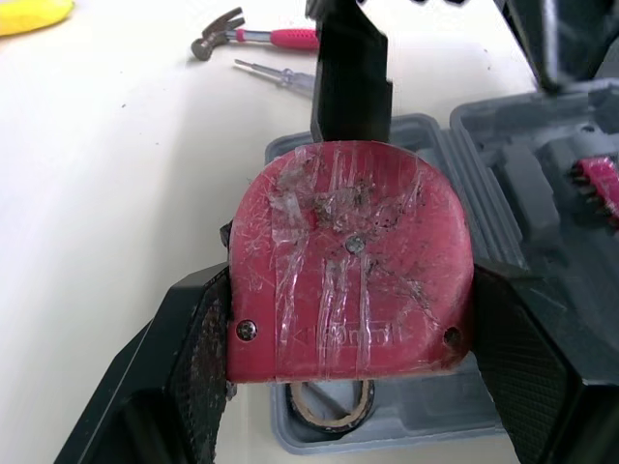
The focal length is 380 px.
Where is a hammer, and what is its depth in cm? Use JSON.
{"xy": [242, 38], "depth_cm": 37.4}
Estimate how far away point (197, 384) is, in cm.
6.7
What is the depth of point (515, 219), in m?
0.213
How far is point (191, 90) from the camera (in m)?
0.358
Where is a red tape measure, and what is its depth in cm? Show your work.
Position in the image: (351, 262)
Edges: (229, 261), (473, 261)
Size in pixels = 473 − 229 = 244 px
Actual size ≈ 5.7 cm
Depth = focal length × actual size ÷ size in pixels = 380 × 5.7 ÷ 244 = 8.9 cm
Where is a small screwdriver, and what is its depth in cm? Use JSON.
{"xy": [275, 74], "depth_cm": 33.8}
